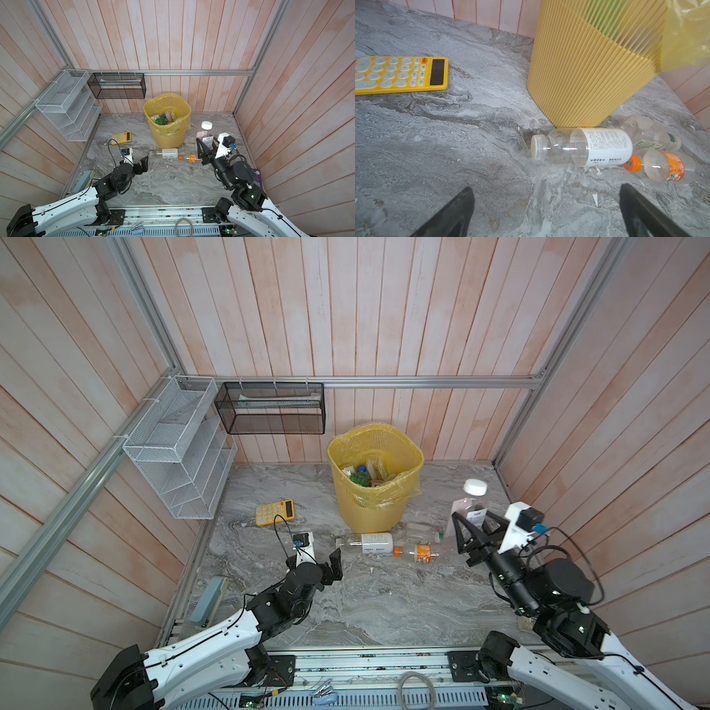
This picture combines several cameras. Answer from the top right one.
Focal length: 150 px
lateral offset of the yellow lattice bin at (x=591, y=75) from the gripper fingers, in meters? It's 0.061 meters right.
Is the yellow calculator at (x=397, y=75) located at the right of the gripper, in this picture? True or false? false
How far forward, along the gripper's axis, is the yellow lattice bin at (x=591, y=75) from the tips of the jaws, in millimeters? Roughly 141 millimeters.
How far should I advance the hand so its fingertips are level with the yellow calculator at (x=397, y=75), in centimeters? Roughly 19.6 centimeters.
